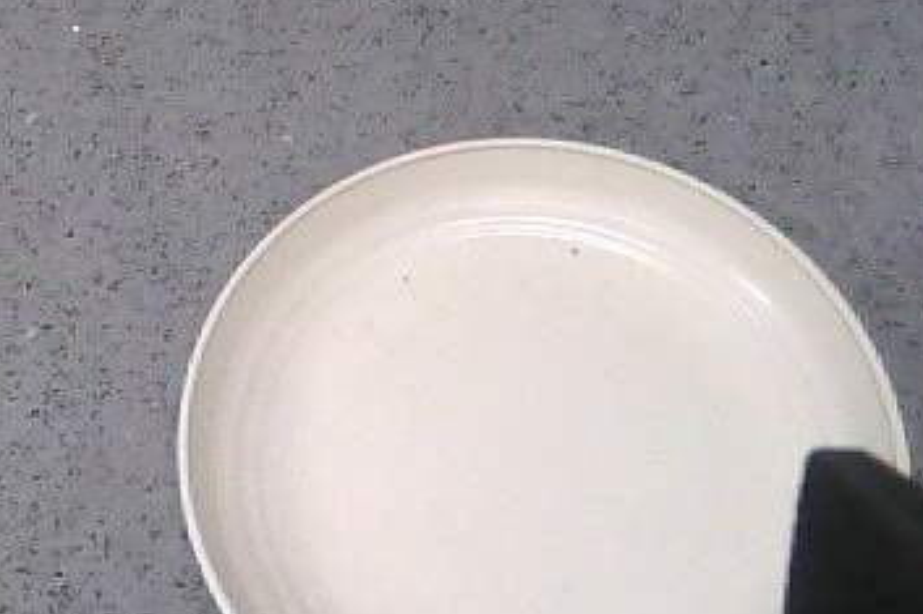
[request] Along the viewing direction, how far away is the white plate at (x=511, y=395) (m)?
[reply] 0.380 metres
[request] Do you need to move left to be aligned with the white plate at (x=511, y=395)? Reply YES or NO.
[reply] NO
